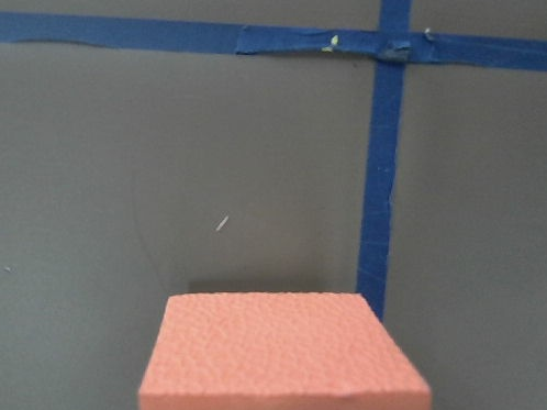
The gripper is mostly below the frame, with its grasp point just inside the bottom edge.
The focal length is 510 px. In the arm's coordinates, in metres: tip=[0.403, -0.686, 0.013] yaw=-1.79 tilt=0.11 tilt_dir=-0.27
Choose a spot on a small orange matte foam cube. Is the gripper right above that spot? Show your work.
Small orange matte foam cube: pixel (268, 387)
Going straight down, the gripper lands at: (268, 405)
Error right in the image ≈ -0.004 m
Error up in the image ≈ 0.021 m
Image right, in the arm's axes = (cos(yaw), sin(yaw)) = (cos(-1.79), sin(-1.79)) = (-0.217, -0.976)
Image up, in the arm's axes = (-sin(yaw), cos(yaw)) = (0.976, -0.217)
Move = error right × image right + error up × image up = -0.004 × (-0.217, -0.976) + 0.021 × (0.976, -0.217) = (0.021, -0.001) m
Target = tip + move = (0.403, -0.686) + (0.021, -0.001) = (0.424, -0.687) m
Length of the move = √(0.021² + (-0.001)²) = 0.021 m
Lined up (within 0.02 m)? 0.021 ≥ 0.02, so no
